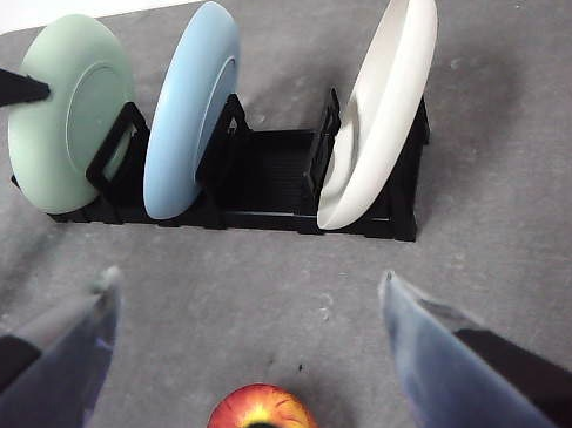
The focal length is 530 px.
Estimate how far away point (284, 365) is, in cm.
41.0
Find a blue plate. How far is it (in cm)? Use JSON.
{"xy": [203, 69], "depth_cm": 39.8}
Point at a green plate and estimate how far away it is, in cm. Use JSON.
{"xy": [58, 133], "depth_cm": 47.7}
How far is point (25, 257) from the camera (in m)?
0.59
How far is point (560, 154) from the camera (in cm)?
43.8
